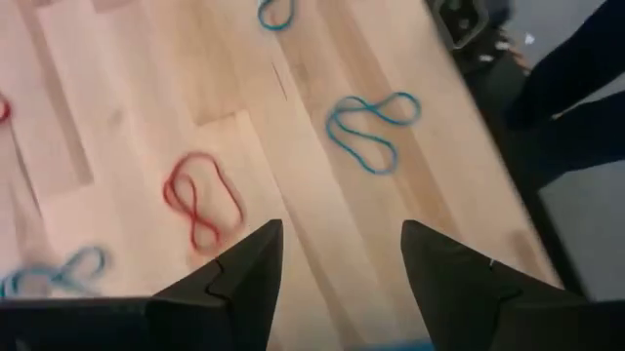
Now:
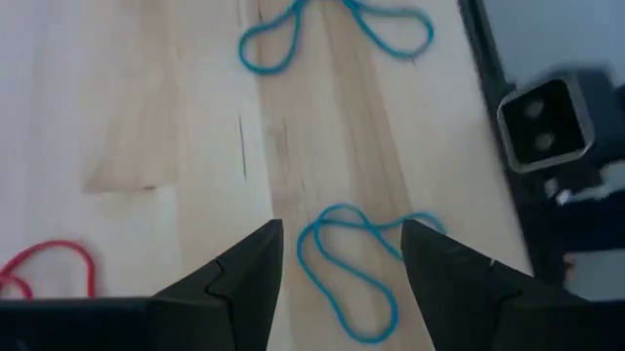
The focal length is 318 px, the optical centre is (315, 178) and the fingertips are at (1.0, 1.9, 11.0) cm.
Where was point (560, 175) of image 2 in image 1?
[480, 43]
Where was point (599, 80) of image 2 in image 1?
out of view
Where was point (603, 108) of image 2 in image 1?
out of view
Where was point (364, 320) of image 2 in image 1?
[376, 162]
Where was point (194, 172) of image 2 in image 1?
[254, 100]
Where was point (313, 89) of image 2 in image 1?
[312, 31]
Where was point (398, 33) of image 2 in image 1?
out of view
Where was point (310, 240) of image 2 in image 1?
[333, 123]
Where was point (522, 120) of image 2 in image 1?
[450, 14]
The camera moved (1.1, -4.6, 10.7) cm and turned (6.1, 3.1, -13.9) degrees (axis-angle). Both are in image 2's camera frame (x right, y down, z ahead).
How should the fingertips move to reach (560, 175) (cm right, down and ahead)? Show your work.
In image 1: (480, 43)
Lens distortion: small
Without the rotation = (480, 43) rotated by (-6.1, -3.1, 13.9) degrees = (476, 123)
Disparity in x = 476 − 560 = -84 px
Pixels from centre = 476 − 315 = 161 px
Depth = (focal length × move right − pixels from centre × move ahead) / disparity = (318 × 1.1 − 161 × 10.7) / (-84) = (349.8 − 1722.7) / (-84) = -1372.9 / (-84) = 16.3 cm
Right of the camera ≈ 12.8 cm
Down from the camera ≈ -0.2 cm
Offset = (right, down, depth) − fingertips = (12.8, -0.2, 16.3) − (1.0, 1.9, 11.0) = (11.8, -2.1, 5.3) cm
Is that point where the fingertips would close? no
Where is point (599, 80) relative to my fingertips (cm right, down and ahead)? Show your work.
In image 1: out of view, so can't triangulate
Estimated depth ≈ 14.5 cm
Right of the camera ≈ 13.1 cm
Down from the camera ≈ -4.5 cm
Offset = (right, down, depth) − fingertips = (13.1, -4.5, 14.5) − (1.0, 1.9, 11.0) = (12.1, -6.4, 3.5) cm
Is that point where the fingertips would close? no
